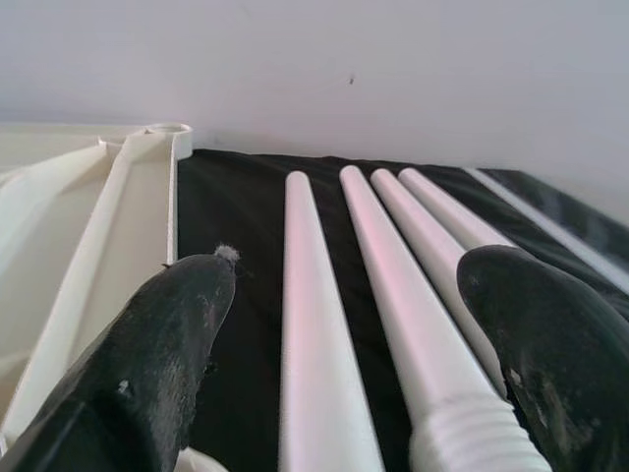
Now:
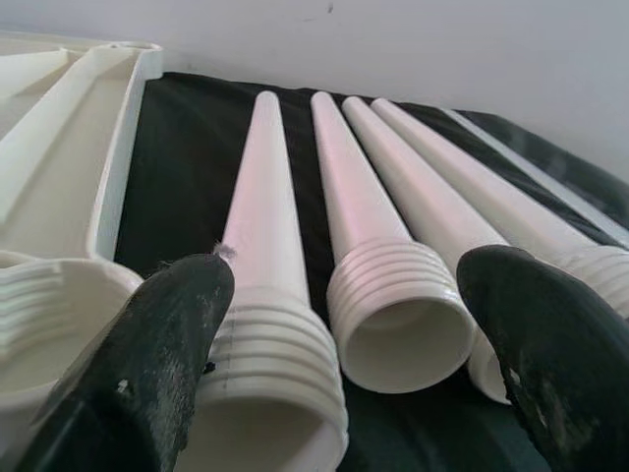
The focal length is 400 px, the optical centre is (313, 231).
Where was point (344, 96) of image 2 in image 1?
[370, 167]
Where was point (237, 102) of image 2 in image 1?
[265, 179]
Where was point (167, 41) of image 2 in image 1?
[196, 120]
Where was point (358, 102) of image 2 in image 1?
[387, 175]
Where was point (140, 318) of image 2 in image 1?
on the gripper
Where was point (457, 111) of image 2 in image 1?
[481, 170]
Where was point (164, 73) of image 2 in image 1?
[193, 151]
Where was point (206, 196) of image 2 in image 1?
[253, 307]
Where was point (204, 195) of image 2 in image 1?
[251, 306]
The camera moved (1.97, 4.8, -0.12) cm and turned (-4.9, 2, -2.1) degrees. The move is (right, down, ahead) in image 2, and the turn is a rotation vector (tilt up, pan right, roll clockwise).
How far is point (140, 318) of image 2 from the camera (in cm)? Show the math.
In image 1: it moves with the camera, so can't triangulate
Estimated depth ≈ 6.4 cm
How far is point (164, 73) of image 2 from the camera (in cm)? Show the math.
In image 1: (193, 151)
Lens distortion: small
With the camera's turn undone = (193, 151) rotated by (4.9, -2, 2.1) degrees = (179, 109)
Disparity in y = 109 - 73 = 36 px
Pixels from centre = 109 - 231 = -122 px
Depth = (focal length · move down - pixels from centre · move ahead) / disparity = (400 · 4.8 - (-122) · (-0.12)) / 36 = (1920 - 14.64) / 36 = 1905.36 / 36 = 52.9 cm
